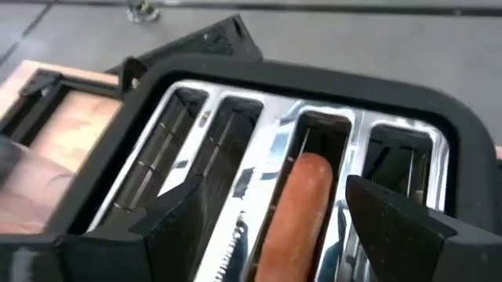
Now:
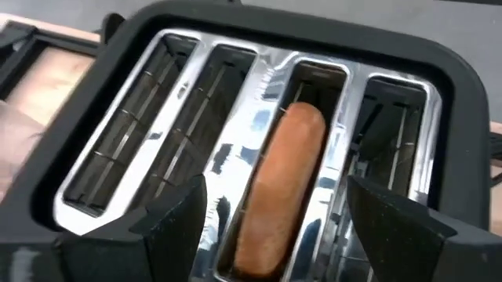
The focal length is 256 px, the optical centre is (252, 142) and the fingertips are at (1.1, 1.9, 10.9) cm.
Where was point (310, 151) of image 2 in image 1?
[321, 193]
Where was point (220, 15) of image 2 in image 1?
[227, 70]
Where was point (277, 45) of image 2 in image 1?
[282, 96]
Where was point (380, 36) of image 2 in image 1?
[382, 86]
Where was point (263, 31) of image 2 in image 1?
[268, 84]
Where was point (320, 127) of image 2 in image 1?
[327, 176]
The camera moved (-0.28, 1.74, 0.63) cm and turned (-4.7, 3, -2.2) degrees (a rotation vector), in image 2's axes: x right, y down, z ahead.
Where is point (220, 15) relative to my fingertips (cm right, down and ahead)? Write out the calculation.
Match in image 1: (227, 70)
Lens distortion: small
With the camera's turn undone = (227, 70) rotated by (4.7, -3, 2.2) degrees = (216, 45)
Shift in y = 45 − 15 = 30 px
Pixels from centre = 45 − 142 = -97 px
Depth = (focal length × move down − pixels from centre × move ahead) / shift = (256 × 1.74 − (-97) × 0.63) / 30 = (445.44 − (-61.11)) / 30 = 506.55 / 30 = 16.9 cm
Right of the camera = (x − centre x) × depth / focal length = (220 − 252) × 16.9 / 256 = -2.1 cm
Down from the camera = (y − centre y) × depth / focal length = (15 − 142) × 16.9 / 256 = -8.4 cm
Offset = (right, down, depth) − fingertips = (-2.1, -8.4, 16.9) − (1.1, 1.9, 10.9) = (-3.2, -10.3, 6.0) cm
Between the fingers? no
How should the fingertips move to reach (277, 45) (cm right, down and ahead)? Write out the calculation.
Match in image 1: (282, 96)
Lens distortion: small
With the camera's turn undone = (282, 96) rotated by (4.7, -3, 2.2) degrees = (271, 75)
Shift in y = 75 − 45 = 30 px
Pixels from centre = 75 − 142 = -67 px
Depth = (focal length × move down − pixels from centre × move ahead) / shift = (256 × 1.74 − (-67) × 0.63) / 30 = (445.44 − (-42.21)) / 30 = 487.65 / 30 = 16.3 cm
Right of the camera = (x − centre x) × depth / focal length = (277 − 252) × 16.3 / 256 = 1.6 cm
Down from the camera = (y − centre y) × depth / focal length = (45 − 142) × 16.3 / 256 = -6.2 cm
Offset = (right, down, depth) − fingertips = (1.6, -6.2, 16.3) − (1.1, 1.9, 10.9) = (0.5, -8.1, 5.4) cm
Between the fingers? no
